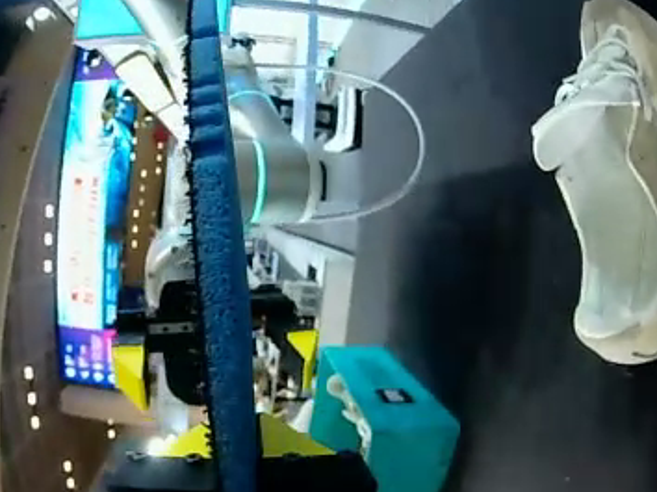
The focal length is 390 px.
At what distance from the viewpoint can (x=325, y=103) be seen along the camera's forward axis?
3.574 meters

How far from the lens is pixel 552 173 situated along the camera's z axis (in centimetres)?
37.9

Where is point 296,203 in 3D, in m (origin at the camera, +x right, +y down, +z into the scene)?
(-0.038, -0.051, 0.464)

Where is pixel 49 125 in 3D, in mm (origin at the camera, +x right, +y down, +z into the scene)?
(-4619, -2166, 5217)

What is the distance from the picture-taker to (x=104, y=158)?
5885mm

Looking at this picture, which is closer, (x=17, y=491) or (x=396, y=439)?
(x=396, y=439)

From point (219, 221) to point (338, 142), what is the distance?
3395mm

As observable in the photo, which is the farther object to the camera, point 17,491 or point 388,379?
point 17,491

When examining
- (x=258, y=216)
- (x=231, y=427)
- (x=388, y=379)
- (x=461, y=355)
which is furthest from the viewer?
(x=388, y=379)

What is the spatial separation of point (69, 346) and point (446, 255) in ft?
24.382

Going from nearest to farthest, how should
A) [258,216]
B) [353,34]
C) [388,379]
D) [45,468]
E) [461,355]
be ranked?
1. [258,216]
2. [461,355]
3. [388,379]
4. [353,34]
5. [45,468]

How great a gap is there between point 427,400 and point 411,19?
8.747 feet

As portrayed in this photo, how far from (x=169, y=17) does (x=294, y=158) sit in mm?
248

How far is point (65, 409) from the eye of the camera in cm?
579.5

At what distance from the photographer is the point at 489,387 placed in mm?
453

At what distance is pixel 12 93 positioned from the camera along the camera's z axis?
13.859 ft

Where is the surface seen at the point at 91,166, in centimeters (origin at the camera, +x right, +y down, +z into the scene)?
(-404.2, -145.8, 584.2)

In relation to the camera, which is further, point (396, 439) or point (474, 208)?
point (474, 208)

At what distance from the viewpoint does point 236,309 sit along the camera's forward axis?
70 millimetres

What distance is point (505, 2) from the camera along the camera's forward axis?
42.5 centimetres

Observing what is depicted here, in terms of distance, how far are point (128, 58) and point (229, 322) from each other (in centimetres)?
525.8

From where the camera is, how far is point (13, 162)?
4.259 metres

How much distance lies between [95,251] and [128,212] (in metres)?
0.932
